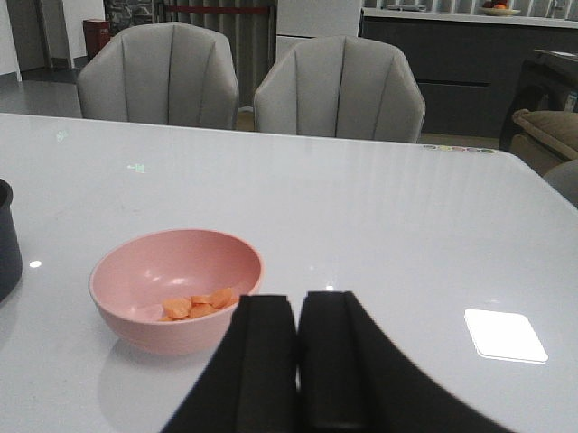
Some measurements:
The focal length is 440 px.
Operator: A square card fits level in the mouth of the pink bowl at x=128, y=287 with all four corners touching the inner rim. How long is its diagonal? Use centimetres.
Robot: ~13.3 centimeters
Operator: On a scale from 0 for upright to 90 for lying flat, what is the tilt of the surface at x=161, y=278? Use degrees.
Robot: ~40 deg
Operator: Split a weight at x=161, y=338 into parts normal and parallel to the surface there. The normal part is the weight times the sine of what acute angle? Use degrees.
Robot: ~12 deg
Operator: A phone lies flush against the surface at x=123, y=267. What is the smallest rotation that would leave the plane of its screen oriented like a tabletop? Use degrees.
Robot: ~74 deg
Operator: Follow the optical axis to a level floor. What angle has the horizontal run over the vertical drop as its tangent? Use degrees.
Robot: ~63 deg
